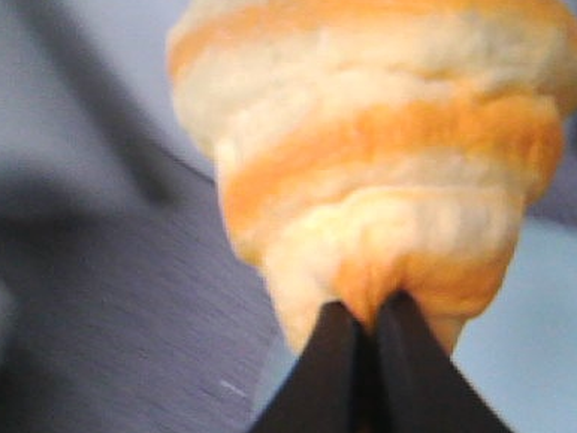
Determine whether the surface at (431,372) is located at a distance greater than 6.1 centimetres from the camera.
Answer: yes
I'd like the distance from the camera to the surface at (44,324).
Answer: 41.3 centimetres
Give me the depth of the surface at (17,393).
Answer: 38.7 centimetres
i need the depth for the surface at (526,359)
Answer: 33.2 centimetres
Depth estimate for the surface at (151,41), please.
Answer: 40.8 centimetres
Tell me the distance from the viewpoint to the surface at (42,411).
Answer: 37.8 centimetres
